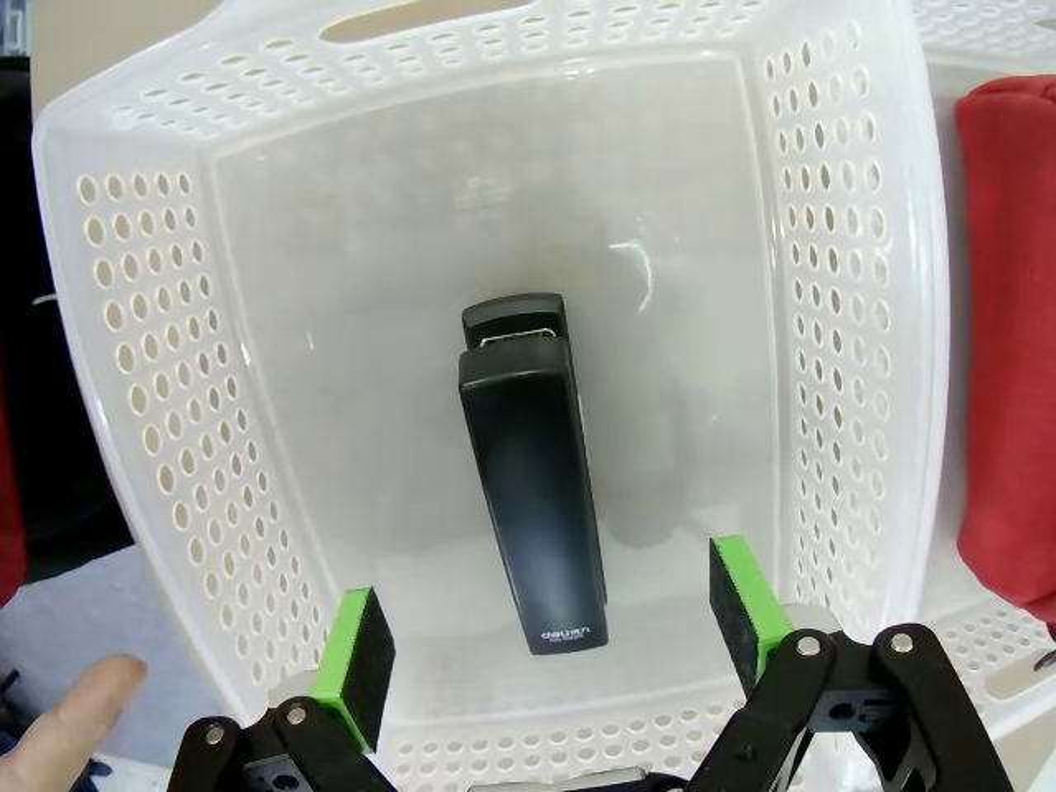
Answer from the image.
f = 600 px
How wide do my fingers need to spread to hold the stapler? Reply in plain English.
That'd be about 2.8 cm.
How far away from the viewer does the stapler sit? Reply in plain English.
16.1 cm, roughly.
